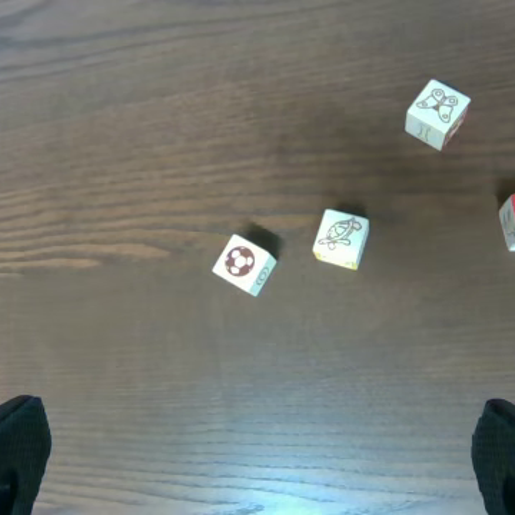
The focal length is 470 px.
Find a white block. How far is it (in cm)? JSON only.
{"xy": [245, 265], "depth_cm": 31.5}
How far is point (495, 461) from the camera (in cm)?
8.7
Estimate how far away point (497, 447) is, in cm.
8.7
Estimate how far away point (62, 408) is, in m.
0.359
